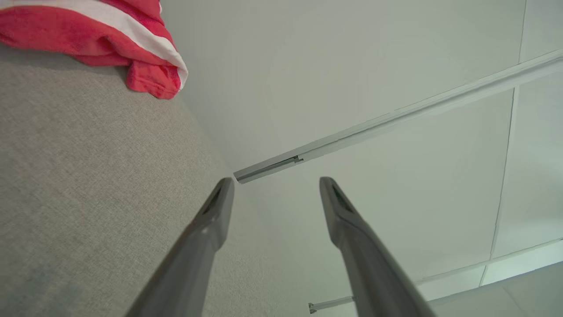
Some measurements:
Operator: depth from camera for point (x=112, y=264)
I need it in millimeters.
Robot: Depth: 159 mm.
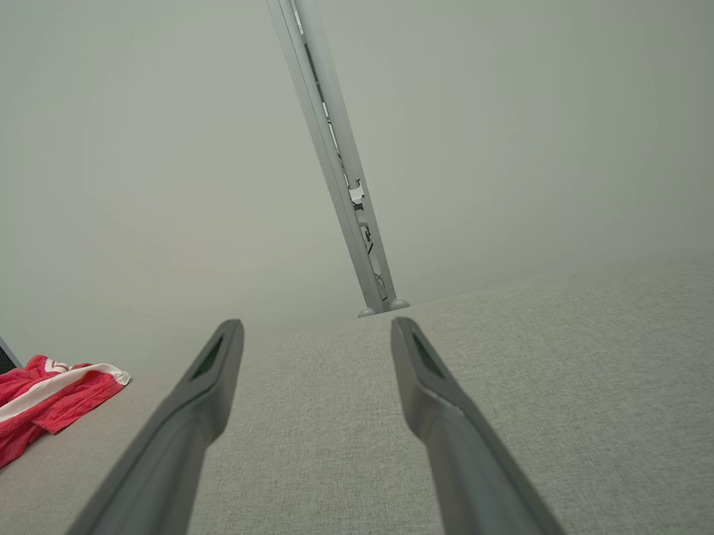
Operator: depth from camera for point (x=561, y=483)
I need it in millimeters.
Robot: Depth: 218 mm.
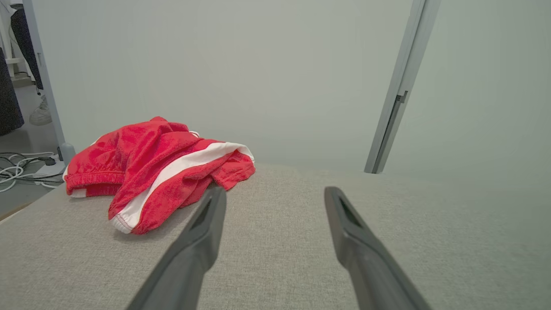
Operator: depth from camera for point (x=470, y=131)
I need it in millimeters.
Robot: Depth: 719 mm.
